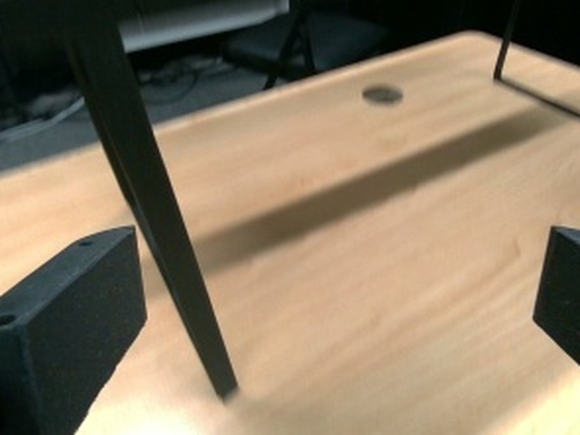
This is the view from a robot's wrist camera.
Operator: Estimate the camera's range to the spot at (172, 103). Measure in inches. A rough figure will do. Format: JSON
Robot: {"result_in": 76}
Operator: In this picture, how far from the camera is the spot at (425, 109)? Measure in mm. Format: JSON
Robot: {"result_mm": 417}
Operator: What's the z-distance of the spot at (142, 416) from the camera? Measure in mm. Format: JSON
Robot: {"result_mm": 204}
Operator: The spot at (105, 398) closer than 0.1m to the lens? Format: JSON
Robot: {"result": false}
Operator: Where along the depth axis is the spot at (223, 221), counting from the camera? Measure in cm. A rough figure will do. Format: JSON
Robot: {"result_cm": 31}
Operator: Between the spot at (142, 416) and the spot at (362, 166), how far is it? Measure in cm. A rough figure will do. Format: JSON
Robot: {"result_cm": 24}
